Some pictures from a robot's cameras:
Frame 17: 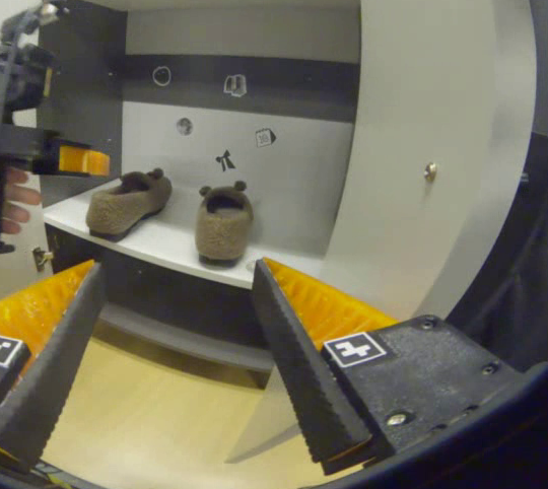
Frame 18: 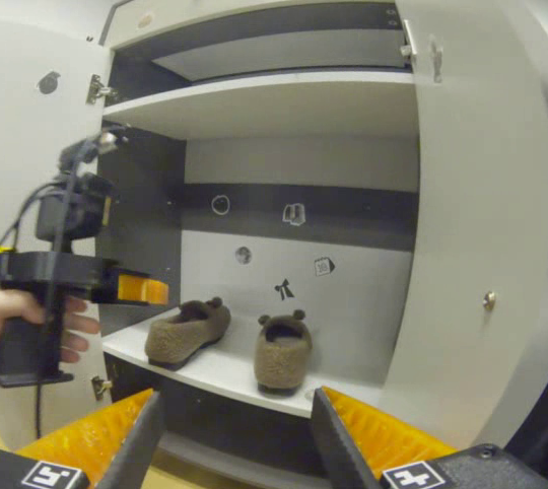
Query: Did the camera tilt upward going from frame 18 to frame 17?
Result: No
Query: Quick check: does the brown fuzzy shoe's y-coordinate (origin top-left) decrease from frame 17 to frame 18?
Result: No
